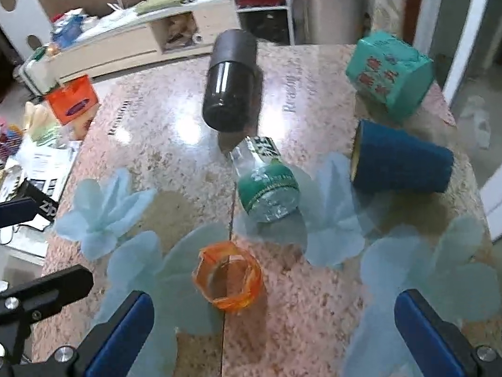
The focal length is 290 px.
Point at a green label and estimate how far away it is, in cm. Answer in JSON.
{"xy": [272, 177], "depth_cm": 28.6}
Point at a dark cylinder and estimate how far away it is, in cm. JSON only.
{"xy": [230, 82], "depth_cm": 36.1}
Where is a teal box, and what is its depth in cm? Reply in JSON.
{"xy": [386, 69], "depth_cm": 31.4}
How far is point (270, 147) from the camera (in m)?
0.318
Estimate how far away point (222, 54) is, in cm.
38.0
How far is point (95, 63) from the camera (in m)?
1.704
